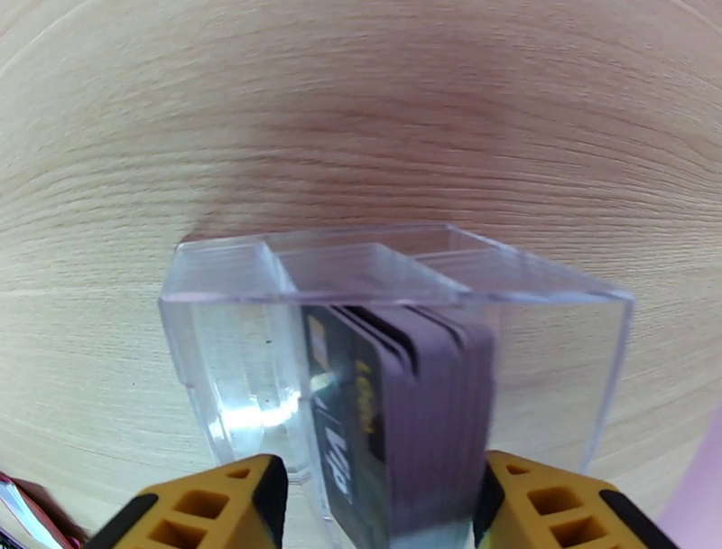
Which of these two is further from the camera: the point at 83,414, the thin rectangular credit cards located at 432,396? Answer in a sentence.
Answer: The more distant is the point at 83,414.
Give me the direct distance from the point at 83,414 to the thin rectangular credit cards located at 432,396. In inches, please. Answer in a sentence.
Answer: It comes to 7.1 inches.
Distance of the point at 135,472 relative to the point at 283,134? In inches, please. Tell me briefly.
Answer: Estimated: 7.1 inches.
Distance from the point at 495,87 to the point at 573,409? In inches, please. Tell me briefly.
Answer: Close to 5.4 inches.
